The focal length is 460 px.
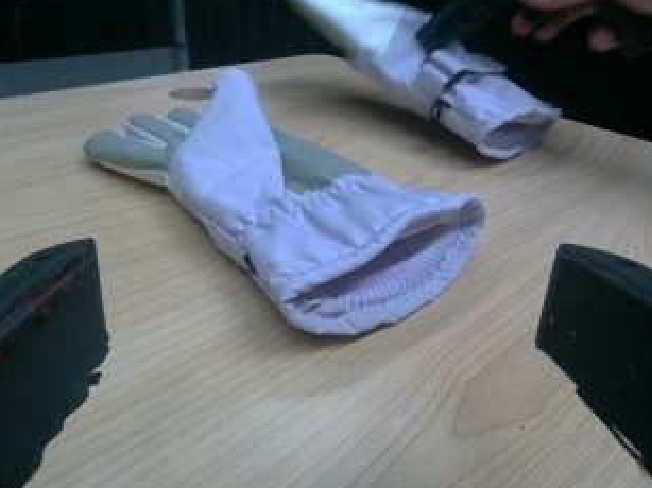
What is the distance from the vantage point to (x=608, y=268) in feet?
0.28

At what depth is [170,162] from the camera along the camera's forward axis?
0.24 m

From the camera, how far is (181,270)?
0.696 feet

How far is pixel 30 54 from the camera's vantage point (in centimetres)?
120.0

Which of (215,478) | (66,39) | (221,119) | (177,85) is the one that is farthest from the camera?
(66,39)

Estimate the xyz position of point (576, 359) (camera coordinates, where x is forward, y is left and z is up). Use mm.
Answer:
(90, -46, -21)

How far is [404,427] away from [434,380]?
0.081 feet

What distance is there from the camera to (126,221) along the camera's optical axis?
244 mm

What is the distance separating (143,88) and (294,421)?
426mm

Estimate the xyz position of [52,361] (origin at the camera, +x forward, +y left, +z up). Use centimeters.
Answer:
(6.9, 4.4, -1.9)

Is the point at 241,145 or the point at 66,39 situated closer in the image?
the point at 241,145

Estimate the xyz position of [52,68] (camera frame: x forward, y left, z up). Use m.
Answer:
(1.230, 0.782, 0.502)

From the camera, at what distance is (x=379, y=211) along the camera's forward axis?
194 millimetres

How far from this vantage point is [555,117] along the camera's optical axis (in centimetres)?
35.7

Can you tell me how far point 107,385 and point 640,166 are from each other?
38.4 cm

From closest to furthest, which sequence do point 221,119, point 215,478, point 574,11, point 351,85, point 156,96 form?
point 215,478 < point 221,119 < point 574,11 < point 156,96 < point 351,85

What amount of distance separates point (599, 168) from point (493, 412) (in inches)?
10.34

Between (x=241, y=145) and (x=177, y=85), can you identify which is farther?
(x=177, y=85)

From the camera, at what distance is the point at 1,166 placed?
0.29 m

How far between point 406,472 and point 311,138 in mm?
275

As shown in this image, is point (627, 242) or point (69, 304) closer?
point (69, 304)

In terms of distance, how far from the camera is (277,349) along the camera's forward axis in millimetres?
176

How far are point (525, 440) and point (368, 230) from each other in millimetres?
89
